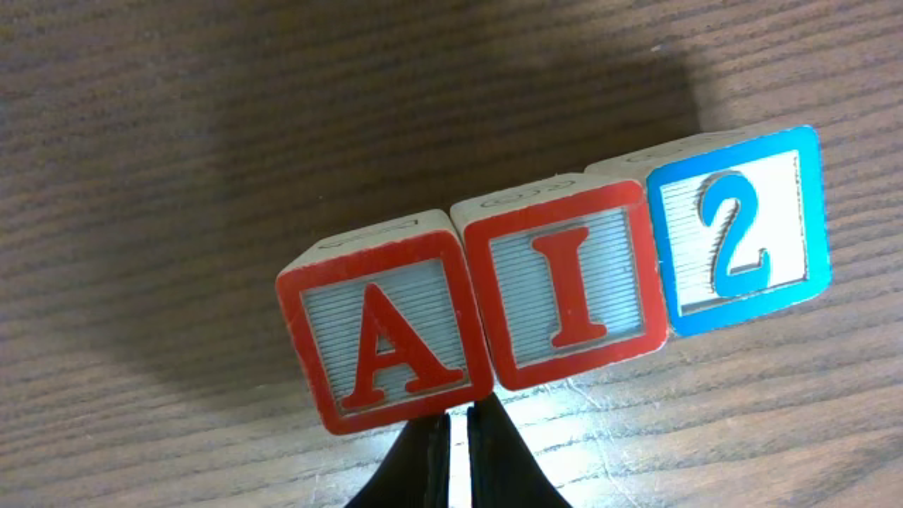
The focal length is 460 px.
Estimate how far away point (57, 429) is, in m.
0.103
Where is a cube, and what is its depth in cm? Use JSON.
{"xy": [735, 191], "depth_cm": 7.4}
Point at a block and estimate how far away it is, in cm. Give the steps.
Position in the image: (377, 302)
Edge pixels: (296, 348), (475, 300)
Span in pixels = sqrt((475 - 296)^2 + (348 - 300)^2) = 185 px
Physical span ≈ 3.0 cm
Distance from the camera = focal length * physical span / span in pixels = 460 * 3.0 / 185 = 7.5 cm
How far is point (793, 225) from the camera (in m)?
0.076
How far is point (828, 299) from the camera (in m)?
0.113
